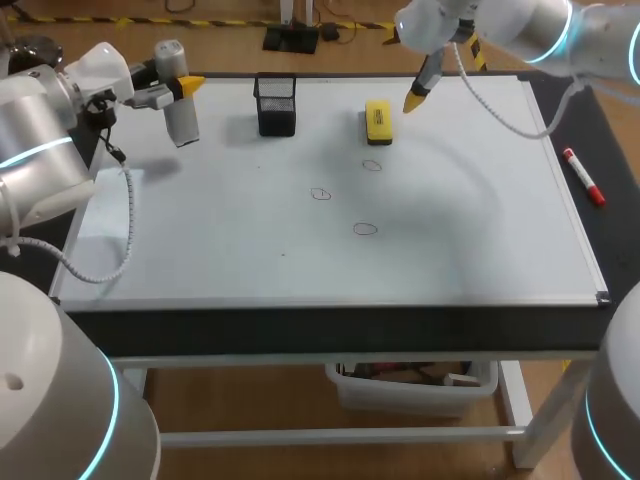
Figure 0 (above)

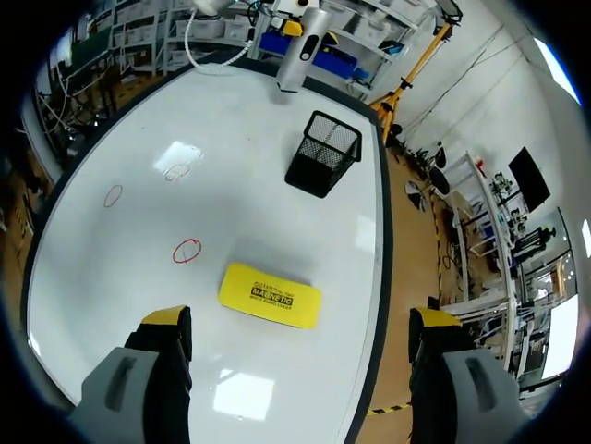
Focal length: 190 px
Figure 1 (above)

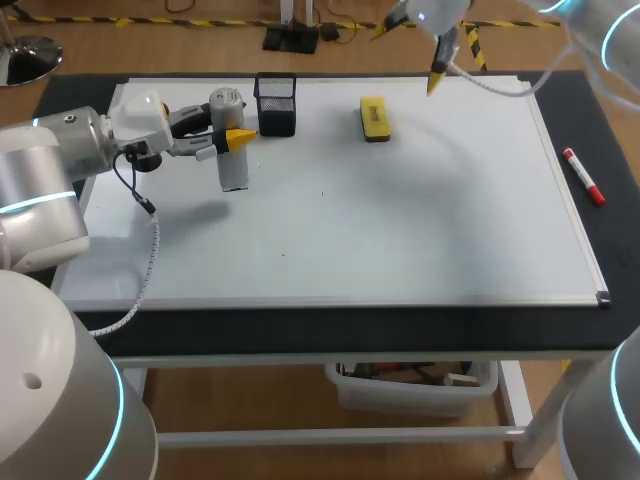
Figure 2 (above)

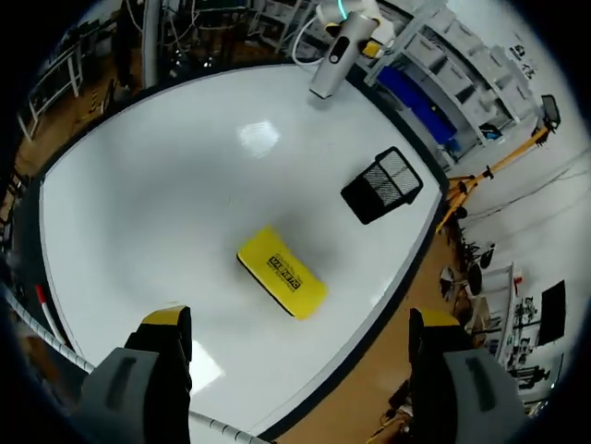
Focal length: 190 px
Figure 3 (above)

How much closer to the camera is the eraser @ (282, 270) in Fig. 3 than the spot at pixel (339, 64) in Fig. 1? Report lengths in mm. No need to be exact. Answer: 1011
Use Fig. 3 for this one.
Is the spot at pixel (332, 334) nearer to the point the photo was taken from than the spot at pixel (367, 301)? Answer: Yes.
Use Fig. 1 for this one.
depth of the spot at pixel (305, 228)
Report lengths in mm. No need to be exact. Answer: 273
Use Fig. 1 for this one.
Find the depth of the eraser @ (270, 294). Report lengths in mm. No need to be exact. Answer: 194
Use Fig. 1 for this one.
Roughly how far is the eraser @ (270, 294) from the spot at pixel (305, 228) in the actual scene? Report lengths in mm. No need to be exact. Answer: 111
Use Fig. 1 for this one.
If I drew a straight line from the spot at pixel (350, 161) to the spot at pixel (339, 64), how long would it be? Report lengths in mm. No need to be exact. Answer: 1673
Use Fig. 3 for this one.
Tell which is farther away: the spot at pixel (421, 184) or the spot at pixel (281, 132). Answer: spot at pixel (281, 132)
